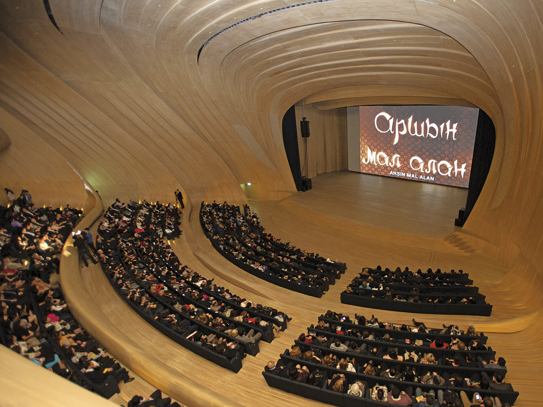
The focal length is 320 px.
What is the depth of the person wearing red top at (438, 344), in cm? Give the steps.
Opposite edges: (429, 343), (448, 345)
Physical size: about 31.1 cm
Size in pixels = sqrt((448 - 429)^2 + (345 - 343)^2) = 19 px
Distance = focal length * physical size / size in pixels = 320 * 31.1 / 19 = 523.8 cm
